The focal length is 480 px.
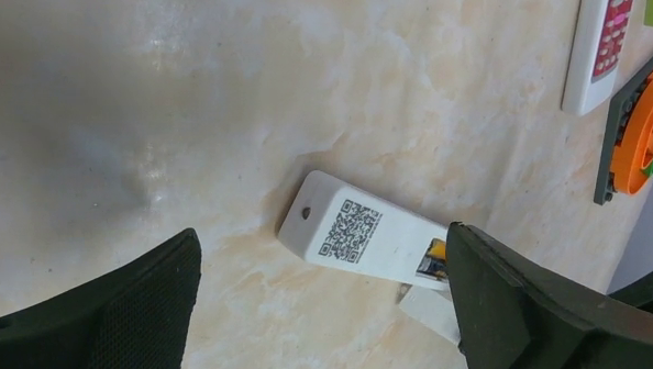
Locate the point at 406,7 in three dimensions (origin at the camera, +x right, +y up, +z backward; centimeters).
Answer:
(3.4, 7.7, -20.3)

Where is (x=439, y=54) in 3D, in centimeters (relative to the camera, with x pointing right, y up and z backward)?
(5.5, 6.4, -23.1)

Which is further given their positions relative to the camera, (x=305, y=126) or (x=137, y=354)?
(x=305, y=126)

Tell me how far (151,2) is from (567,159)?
370 millimetres

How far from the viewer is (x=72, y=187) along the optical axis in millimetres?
140

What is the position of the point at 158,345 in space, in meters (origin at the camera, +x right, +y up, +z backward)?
(-0.039, -0.038, -0.111)

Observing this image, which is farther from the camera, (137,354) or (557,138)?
(557,138)

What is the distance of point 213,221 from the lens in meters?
0.179

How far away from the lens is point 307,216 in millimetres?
194

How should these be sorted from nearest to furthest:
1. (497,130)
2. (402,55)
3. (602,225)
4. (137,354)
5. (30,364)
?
(30,364), (137,354), (402,55), (497,130), (602,225)

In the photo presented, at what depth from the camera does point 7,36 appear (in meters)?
0.116

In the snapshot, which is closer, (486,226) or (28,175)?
(28,175)

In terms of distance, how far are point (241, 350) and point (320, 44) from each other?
0.139 metres

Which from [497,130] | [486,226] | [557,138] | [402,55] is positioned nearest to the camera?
[402,55]

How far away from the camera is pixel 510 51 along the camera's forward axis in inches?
10.79

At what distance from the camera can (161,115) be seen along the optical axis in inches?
5.89

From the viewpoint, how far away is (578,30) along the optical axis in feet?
1.041

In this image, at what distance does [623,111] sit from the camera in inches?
16.53

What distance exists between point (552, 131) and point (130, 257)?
314 millimetres

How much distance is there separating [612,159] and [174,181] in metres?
0.440

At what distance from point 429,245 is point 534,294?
164 millimetres

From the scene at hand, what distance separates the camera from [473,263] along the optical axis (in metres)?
0.119

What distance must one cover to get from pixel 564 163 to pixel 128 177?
0.362 meters
